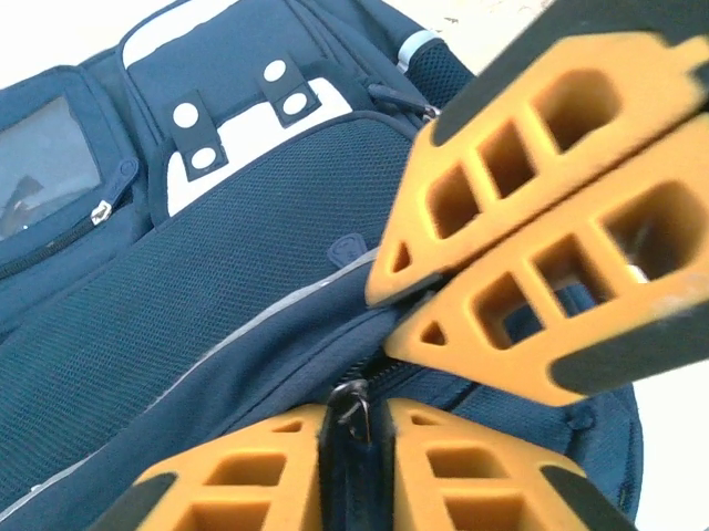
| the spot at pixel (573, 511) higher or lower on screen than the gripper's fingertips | Lower |
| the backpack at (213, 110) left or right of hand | Left |
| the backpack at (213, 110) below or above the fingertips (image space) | Above |
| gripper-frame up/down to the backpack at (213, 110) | 4 centimeters up |
